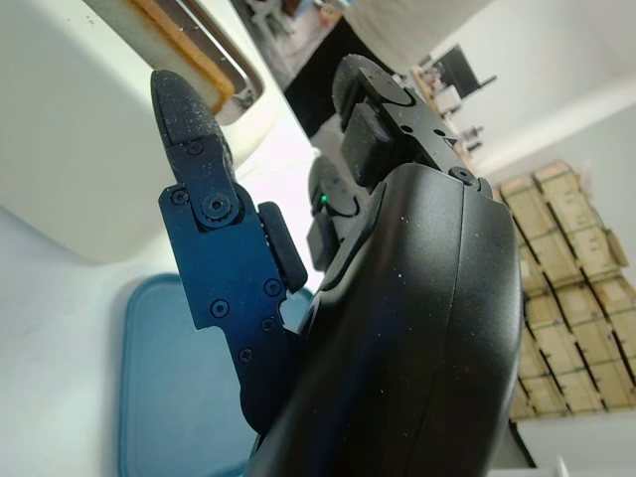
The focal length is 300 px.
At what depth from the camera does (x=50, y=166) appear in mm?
172

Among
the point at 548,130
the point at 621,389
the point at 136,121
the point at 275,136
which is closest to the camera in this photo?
the point at 136,121

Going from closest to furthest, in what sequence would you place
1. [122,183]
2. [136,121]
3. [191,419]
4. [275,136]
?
[136,121]
[122,183]
[191,419]
[275,136]

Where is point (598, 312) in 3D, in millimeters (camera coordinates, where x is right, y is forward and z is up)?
(2377, 2376, -647)

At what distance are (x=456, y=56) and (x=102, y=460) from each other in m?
3.34

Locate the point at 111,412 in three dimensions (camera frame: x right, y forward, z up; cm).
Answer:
(-13.6, 20.6, -12.5)

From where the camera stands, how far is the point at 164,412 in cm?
22.7

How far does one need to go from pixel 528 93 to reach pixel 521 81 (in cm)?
12.8

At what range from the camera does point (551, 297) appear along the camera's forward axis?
2.64 metres

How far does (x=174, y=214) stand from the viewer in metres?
0.07

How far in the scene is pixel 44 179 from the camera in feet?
0.59

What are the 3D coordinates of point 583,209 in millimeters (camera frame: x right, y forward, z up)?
(2249, 2389, 196)

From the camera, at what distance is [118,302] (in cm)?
23.5

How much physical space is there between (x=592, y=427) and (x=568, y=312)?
987 millimetres

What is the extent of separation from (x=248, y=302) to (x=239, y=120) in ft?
0.45

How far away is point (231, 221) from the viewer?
0.240 feet

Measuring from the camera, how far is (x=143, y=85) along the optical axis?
0.14 m

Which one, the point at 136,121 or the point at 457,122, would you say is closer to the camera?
the point at 136,121

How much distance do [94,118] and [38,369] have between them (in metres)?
0.16

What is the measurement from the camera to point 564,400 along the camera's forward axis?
8.424ft

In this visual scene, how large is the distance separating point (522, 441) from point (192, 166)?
4.09m

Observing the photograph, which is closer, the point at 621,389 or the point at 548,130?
the point at 621,389

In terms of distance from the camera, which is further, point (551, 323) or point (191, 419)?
point (551, 323)
